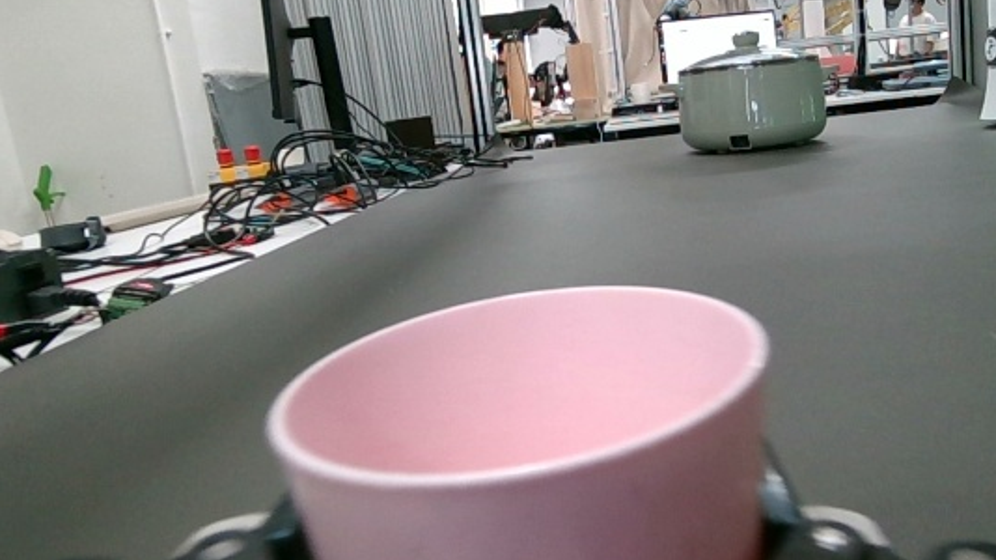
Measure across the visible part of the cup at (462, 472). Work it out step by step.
Actual span ≈ 7.0 cm
Endpoints: (286, 472), (761, 472)
Apparent span = 761 - 286 = 475 px
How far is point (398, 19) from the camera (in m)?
2.913
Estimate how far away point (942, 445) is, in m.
0.227
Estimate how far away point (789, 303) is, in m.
0.388
